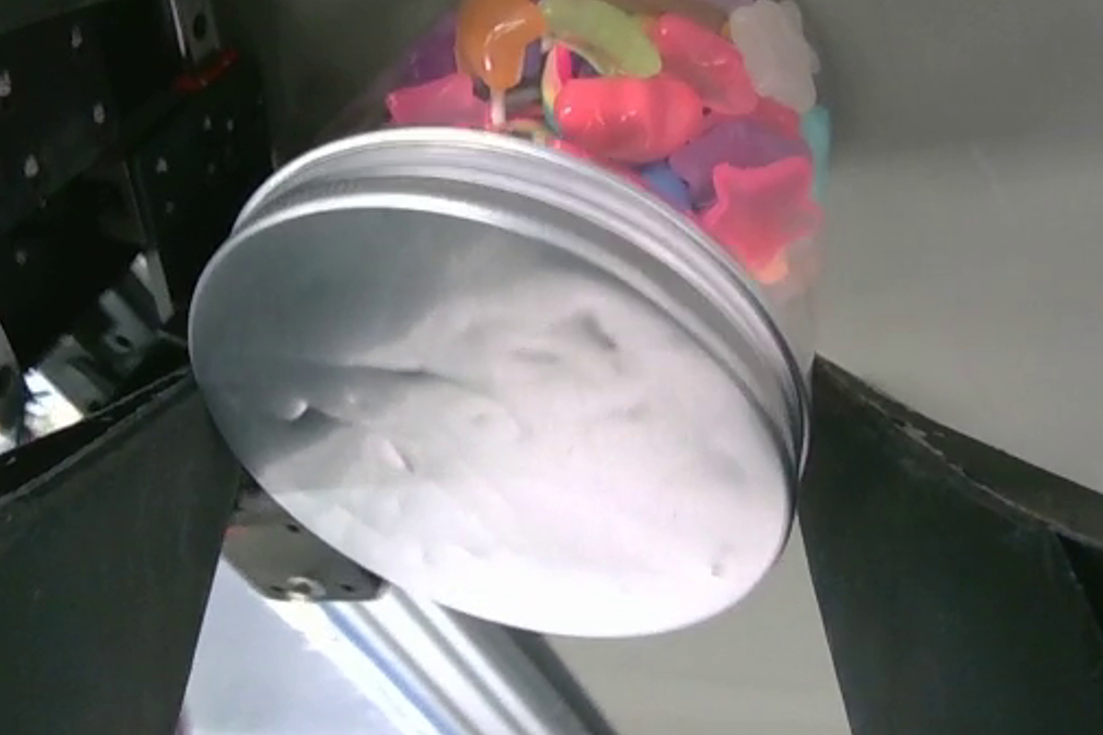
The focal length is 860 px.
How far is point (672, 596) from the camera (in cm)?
11.5
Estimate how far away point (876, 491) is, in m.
0.106
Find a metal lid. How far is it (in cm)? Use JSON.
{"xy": [475, 355], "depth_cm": 9.9}
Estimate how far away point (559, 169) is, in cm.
9.5
